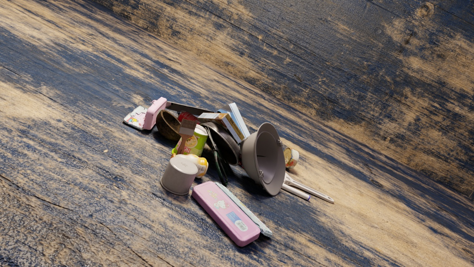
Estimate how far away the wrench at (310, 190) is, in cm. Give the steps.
Edge pixels: (284, 176), (333, 202)
Physical size across the line of sight ≈ 22.0 cm
Size in the image = √((333 - 284)² + (202 - 176)²) = 55 px
Focal length ≈ 340 px
Distance = focal length · physical size / size in the image = 340 · 22.0 / 55 = 136.0 cm
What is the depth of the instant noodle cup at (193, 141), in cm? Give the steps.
Edge pixels: (197, 124), (186, 154)
Physical size across the line of sight ≈ 10.3 cm
Size in the image = √((197 - 186)² + (154 - 124)²) = 32 px
Distance = focal length · physical size / size in the image = 340 · 10.3 / 32 = 109.4 cm
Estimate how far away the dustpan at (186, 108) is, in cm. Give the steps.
Edge pixels: (166, 101), (213, 112)
Physical size across the line of sight ≈ 19.2 cm
Size in the image = √((213 - 166)² + (112 - 101)²) = 48 px
Distance = focal length · physical size / size in the image = 340 · 19.2 / 48 = 136.0 cm
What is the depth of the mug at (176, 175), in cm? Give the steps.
Edge pixels: (186, 158), (171, 192)
Physical size across the line of sight ≈ 10.0 cm
Size in the image = √((186 - 171)² + (192 - 158)²) = 37 px
Distance = focal length · physical size / size in the image = 340 · 10.0 / 37 = 91.9 cm
